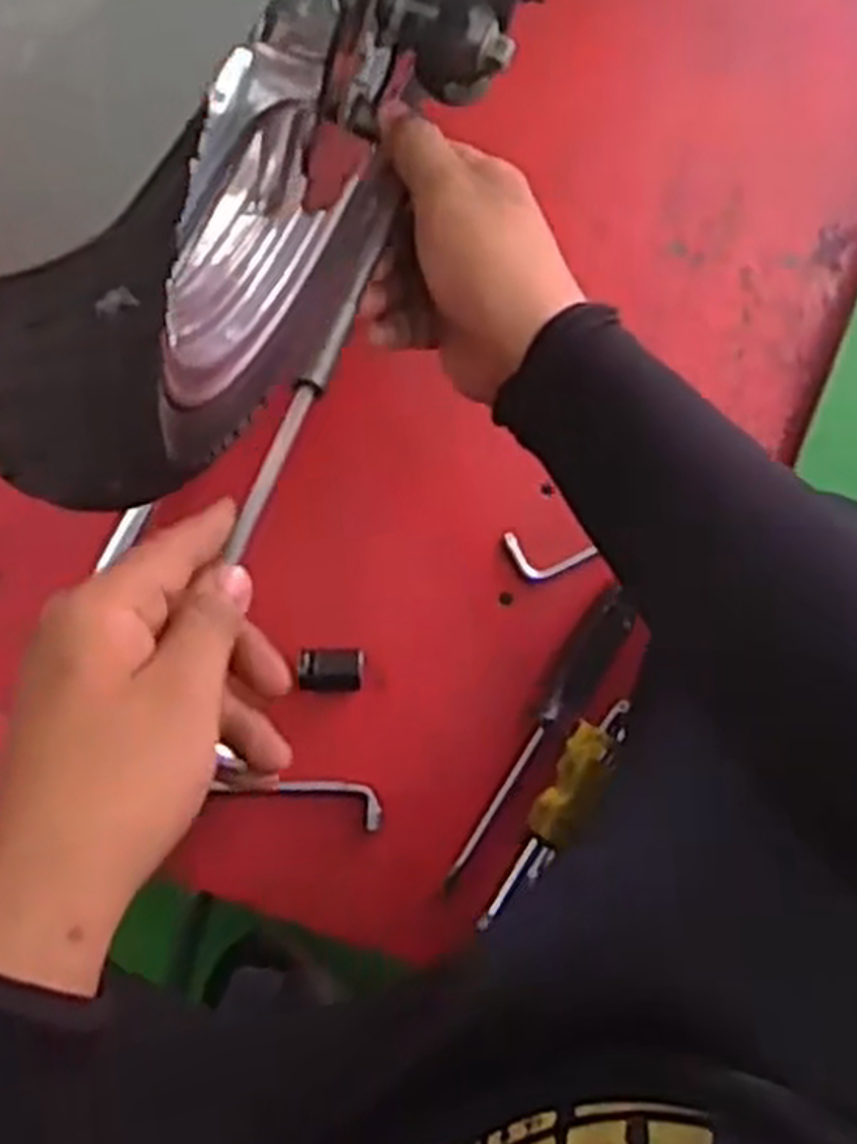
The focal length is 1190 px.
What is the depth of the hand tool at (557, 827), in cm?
72.0
